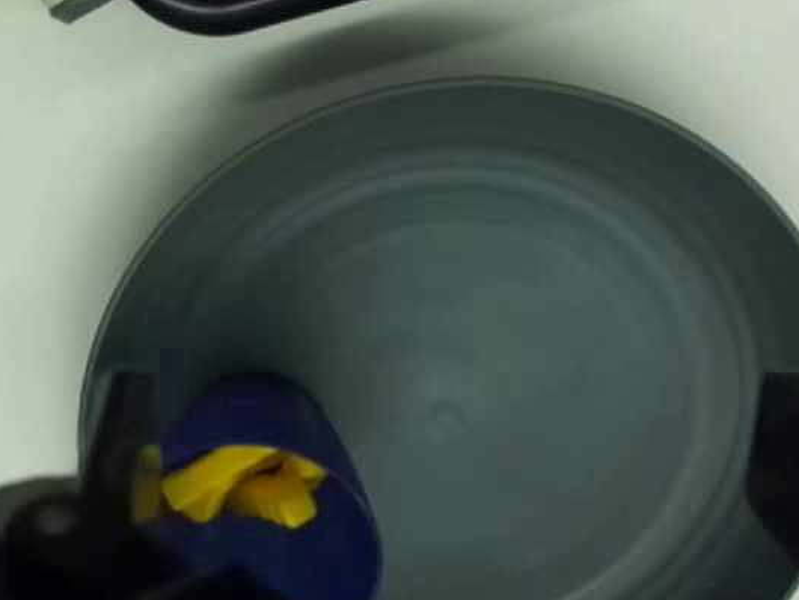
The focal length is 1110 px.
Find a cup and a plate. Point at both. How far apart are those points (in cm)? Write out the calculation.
Cup: at (275, 413), depth ≈ 34.4 cm
Plate: at (519, 326), depth ≈ 38.0 cm
Offset in the image plane ≈ 8.9 cm
Depth offset = 38.0 - 34.4 = 3.6 cm
Total distance = √(offset in the image plane² + depth offset²) = √(8.9² + 3.6²) = 9.6 cm
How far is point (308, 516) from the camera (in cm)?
34.2
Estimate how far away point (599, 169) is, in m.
0.35
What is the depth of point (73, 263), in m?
0.38
